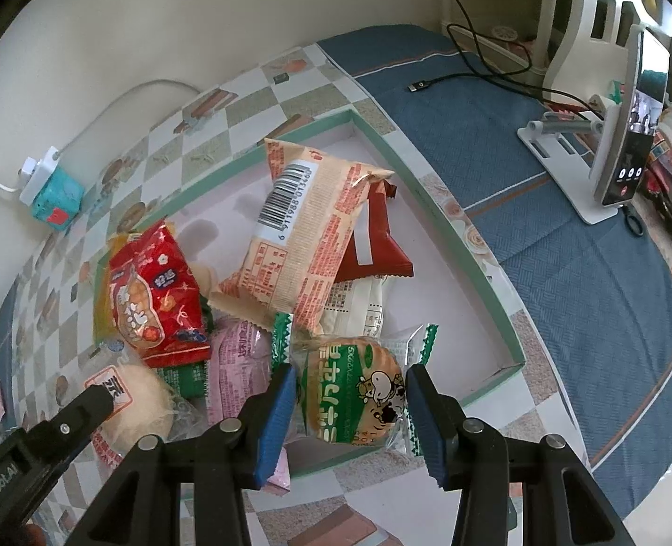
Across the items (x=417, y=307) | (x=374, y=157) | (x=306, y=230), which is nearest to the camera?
(x=306, y=230)

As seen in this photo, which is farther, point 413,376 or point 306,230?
point 306,230

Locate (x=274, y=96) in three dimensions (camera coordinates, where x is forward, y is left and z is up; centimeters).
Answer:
(30.3, 7.7, 21.9)

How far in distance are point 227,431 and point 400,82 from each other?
1.132 feet

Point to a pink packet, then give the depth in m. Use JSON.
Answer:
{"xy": [234, 366], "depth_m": 0.138}

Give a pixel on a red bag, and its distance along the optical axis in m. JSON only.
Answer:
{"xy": [154, 302], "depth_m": 0.142}

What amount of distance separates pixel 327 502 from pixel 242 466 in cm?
12.3

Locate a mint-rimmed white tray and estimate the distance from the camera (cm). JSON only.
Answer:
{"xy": [454, 308], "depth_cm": 16.7}

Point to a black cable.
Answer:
[483,72]

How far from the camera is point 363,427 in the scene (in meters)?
0.109

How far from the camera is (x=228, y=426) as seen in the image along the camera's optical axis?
2.83 inches

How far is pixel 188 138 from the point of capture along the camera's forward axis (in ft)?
1.025

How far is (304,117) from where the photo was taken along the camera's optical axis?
26.9cm

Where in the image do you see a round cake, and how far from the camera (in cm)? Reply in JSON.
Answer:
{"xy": [352, 391], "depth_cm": 11.4}

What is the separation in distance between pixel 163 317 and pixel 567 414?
258 millimetres

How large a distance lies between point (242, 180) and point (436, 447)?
0.244 metres

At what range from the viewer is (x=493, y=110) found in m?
0.231

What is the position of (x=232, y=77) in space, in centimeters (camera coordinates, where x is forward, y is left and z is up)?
(34.5, 15.9, 29.9)

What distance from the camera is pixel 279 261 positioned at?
124 mm

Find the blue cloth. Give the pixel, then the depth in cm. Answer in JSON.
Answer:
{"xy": [577, 269], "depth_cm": 15.9}

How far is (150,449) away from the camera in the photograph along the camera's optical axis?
0.058 m

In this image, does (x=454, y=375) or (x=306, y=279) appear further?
(x=454, y=375)

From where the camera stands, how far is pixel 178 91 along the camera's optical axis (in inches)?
13.64
